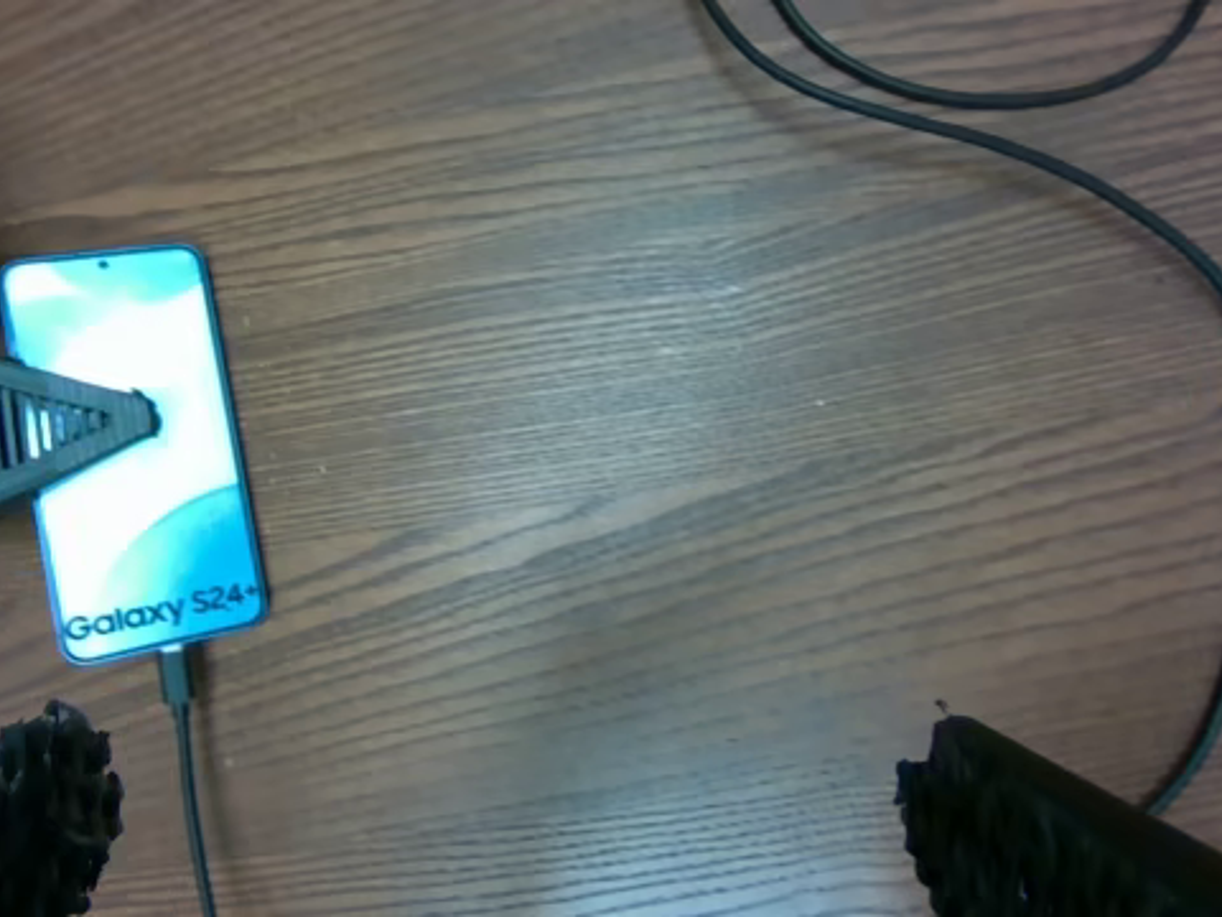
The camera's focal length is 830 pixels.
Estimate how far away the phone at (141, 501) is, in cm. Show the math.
Physical size ≈ 16.0 cm
Edges: (96, 254), (167, 645)
Size in the image = √((167 − 96)² + (645 − 254)²) = 397 px
Distance = focal length × physical size / size in the image = 830 × 16.0 / 397 = 33.5 cm
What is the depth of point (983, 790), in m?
0.083
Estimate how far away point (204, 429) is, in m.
0.332
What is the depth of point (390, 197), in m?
0.336
